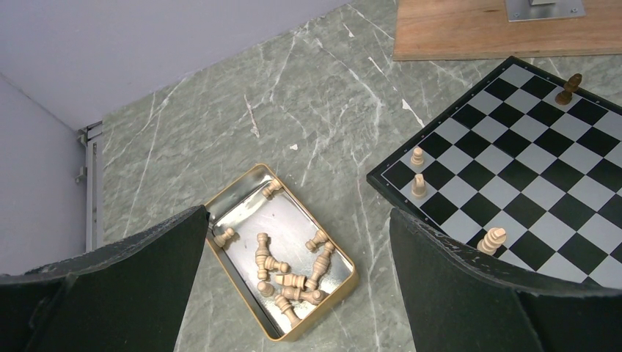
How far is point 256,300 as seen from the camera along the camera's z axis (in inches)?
15.01

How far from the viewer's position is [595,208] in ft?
1.09

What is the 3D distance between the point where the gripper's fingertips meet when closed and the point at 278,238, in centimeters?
27.5

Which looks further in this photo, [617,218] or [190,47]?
[190,47]

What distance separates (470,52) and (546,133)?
17.2 centimetres

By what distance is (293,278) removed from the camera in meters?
0.37

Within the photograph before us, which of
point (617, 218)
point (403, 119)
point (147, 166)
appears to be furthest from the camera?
point (147, 166)

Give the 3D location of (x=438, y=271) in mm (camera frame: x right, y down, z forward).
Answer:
(37, 27, 91)

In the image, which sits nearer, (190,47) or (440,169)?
(440,169)

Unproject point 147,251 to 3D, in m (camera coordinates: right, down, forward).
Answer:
(-0.049, 0.022, 0.095)

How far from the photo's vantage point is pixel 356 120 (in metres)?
0.48

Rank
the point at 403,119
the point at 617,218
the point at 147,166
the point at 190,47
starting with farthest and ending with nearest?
the point at 190,47
the point at 147,166
the point at 403,119
the point at 617,218

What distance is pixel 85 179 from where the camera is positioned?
1.921 feet

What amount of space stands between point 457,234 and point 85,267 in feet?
1.16

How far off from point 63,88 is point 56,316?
0.66m

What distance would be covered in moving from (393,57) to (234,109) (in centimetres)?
28.0

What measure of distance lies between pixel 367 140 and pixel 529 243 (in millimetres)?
232

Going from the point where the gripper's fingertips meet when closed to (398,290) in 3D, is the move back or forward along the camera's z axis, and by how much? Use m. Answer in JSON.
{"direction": "forward", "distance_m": 0.205}

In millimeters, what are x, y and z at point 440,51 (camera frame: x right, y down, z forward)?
(203, -197, 490)

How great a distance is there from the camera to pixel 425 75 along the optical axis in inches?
19.32

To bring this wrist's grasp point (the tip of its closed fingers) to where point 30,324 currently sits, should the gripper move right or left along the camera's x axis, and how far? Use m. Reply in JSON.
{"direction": "left", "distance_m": 0.044}

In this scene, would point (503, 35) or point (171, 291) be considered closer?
point (171, 291)

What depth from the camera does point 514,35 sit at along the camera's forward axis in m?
0.47

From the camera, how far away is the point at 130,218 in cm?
48.5

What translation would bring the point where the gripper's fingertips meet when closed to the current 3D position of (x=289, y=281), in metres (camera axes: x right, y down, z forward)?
(-0.018, 0.103, 0.220)

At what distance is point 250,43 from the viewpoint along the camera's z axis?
618 millimetres

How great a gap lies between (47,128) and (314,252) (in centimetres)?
53.5
